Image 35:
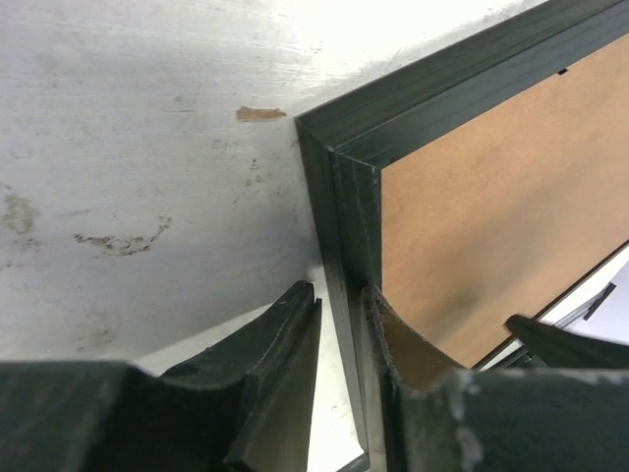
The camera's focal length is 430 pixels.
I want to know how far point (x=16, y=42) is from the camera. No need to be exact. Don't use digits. sixty-seven millimetres
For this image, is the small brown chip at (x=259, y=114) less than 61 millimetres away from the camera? no
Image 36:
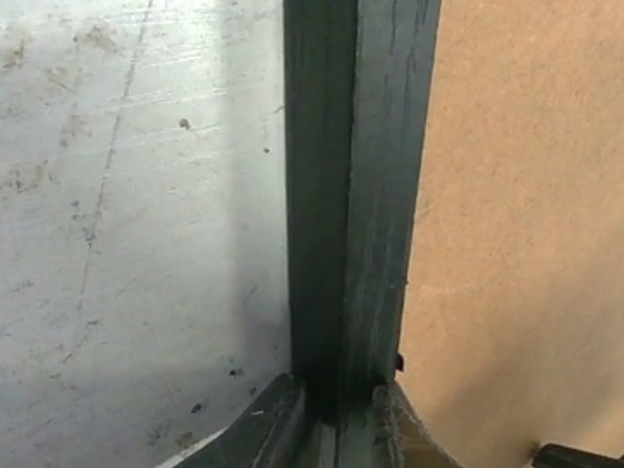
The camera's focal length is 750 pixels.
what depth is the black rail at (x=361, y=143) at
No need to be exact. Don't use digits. one hundred eleven millimetres
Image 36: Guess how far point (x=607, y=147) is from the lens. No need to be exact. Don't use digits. one hundred seventy-six millimetres
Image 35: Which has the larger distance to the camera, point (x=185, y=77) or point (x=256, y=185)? point (x=256, y=185)
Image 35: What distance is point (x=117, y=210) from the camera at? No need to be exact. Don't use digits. ninety-four millimetres
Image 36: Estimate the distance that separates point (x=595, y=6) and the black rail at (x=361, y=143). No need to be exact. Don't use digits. sixty-five millimetres
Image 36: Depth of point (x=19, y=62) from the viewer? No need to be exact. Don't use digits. eighty-six millimetres
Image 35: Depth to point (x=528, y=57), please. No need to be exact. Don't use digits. one hundred twenty millimetres
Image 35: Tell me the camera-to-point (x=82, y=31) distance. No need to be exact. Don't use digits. seventy millimetres
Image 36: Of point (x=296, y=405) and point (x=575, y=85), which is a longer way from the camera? point (x=575, y=85)
